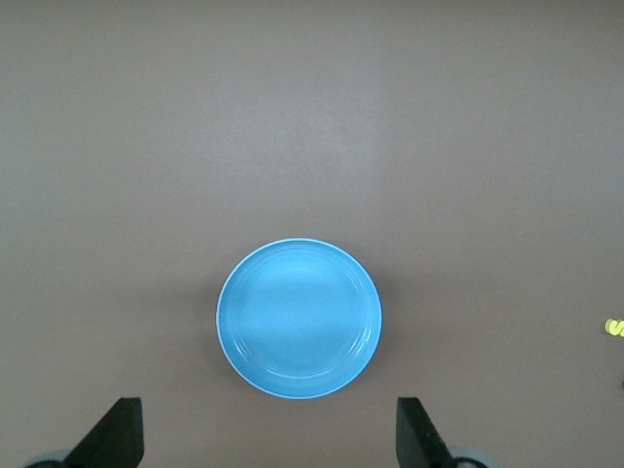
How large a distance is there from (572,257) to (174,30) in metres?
0.557

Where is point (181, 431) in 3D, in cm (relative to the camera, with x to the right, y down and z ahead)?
(-16.9, 25.6, 54.5)

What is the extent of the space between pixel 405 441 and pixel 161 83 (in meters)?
0.492

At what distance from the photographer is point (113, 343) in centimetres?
53.2

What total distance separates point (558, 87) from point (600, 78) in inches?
1.96

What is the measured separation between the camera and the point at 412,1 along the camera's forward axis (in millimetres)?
512

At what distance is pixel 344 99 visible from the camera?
1.700 ft

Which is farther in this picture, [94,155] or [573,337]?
[573,337]

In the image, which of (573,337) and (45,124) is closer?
(45,124)

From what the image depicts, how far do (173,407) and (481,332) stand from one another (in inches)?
15.95

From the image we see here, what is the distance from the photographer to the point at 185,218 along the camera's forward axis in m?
0.523

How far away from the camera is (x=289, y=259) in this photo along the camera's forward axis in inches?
20.66

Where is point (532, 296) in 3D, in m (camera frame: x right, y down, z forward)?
(0.276, 0.079, 0.548)

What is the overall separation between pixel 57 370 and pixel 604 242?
70.8 cm

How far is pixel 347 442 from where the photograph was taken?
554 millimetres

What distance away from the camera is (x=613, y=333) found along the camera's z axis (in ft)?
1.814

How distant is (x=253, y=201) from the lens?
0.525 metres

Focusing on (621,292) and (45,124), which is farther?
(621,292)

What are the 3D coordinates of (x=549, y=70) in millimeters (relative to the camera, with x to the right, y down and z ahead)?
(284, -195, 525)

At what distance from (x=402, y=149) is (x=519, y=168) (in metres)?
0.146

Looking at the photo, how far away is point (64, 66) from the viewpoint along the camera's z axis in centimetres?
50.2
